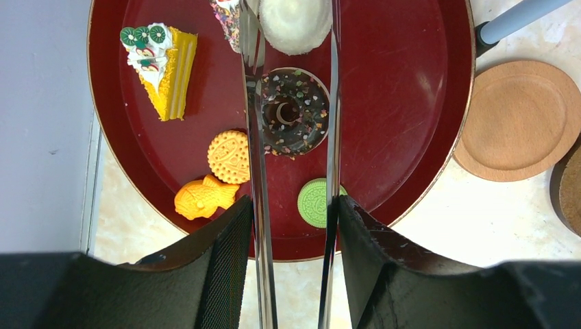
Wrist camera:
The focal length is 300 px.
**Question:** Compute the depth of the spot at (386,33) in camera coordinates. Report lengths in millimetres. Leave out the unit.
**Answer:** 220

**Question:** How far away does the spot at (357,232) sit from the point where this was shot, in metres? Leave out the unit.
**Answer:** 0.10

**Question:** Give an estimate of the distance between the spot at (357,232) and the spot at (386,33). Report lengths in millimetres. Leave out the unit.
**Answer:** 176

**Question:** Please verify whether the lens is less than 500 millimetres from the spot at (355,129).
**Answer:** Yes

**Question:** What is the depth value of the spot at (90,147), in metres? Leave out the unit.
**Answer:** 0.35

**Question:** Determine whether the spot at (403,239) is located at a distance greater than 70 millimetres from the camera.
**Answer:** Yes

